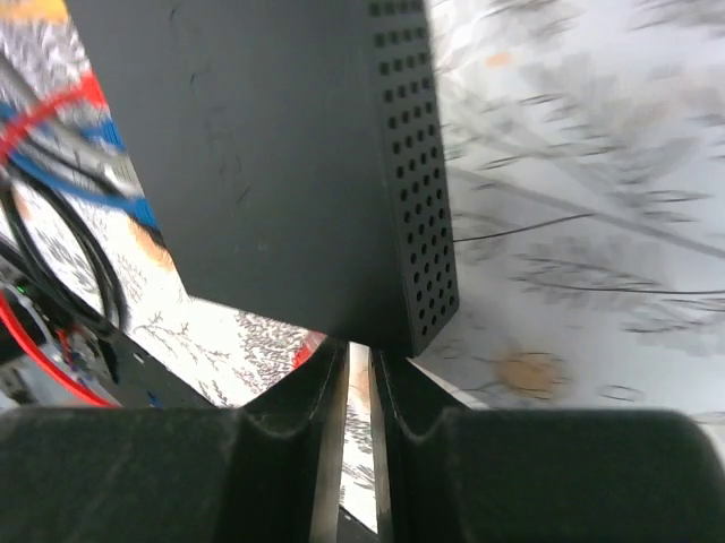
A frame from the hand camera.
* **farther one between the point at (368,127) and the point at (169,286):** the point at (169,286)
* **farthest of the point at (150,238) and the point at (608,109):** the point at (150,238)
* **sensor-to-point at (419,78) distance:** 95 millimeters
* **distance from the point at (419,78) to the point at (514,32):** 20 millimeters
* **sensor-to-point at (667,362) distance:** 99 millimeters
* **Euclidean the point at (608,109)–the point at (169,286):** 213 millimeters
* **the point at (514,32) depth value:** 85 millimeters
